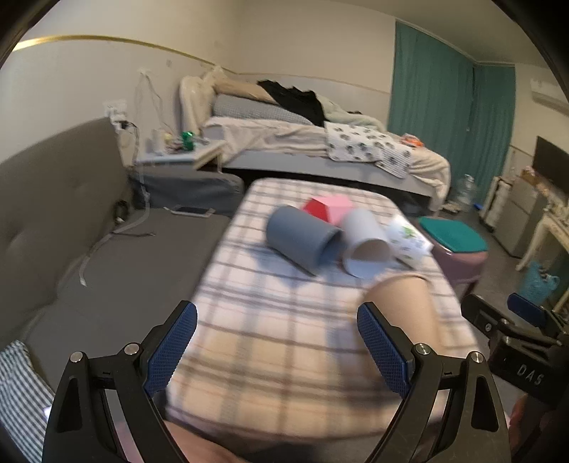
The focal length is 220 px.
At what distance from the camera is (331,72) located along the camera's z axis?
2.112m

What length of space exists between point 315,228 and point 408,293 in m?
0.145

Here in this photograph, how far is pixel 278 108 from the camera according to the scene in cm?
143.2

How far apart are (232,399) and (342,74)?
124.21 inches

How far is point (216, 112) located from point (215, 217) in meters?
1.156

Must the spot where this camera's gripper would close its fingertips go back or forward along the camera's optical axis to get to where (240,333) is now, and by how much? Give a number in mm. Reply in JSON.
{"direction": "forward", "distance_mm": 89}

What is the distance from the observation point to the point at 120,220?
722mm

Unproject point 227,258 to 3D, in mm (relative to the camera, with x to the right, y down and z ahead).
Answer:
(-73, 21, 319)

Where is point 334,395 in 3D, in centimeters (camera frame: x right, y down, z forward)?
(5.4, 14.2, 16.5)

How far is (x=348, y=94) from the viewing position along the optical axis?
225.6 cm

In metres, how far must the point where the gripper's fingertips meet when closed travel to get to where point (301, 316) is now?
0.127

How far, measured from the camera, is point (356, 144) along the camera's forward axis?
1327 mm

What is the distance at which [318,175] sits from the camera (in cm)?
146.6

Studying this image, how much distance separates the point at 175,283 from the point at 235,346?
0.392 meters

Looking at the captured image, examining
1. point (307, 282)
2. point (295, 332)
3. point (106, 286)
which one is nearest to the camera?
point (295, 332)

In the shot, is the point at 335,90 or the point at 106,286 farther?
the point at 335,90

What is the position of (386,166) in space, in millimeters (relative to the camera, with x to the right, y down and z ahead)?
(788, -551, 1356)

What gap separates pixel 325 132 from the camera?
1357 mm

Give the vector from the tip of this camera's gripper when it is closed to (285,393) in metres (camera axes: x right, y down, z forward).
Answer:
(0.008, 0.102, 0.037)

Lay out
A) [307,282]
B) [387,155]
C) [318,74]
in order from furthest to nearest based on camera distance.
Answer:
[318,74]
[387,155]
[307,282]

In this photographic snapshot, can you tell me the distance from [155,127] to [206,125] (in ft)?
1.356

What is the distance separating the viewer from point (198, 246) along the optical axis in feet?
2.161

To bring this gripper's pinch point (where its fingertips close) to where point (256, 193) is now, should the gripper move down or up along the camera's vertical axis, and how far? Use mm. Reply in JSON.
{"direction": "up", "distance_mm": 158}

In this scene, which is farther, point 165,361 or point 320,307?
point 320,307

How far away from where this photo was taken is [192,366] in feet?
0.591

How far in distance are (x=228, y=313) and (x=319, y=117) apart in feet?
5.456
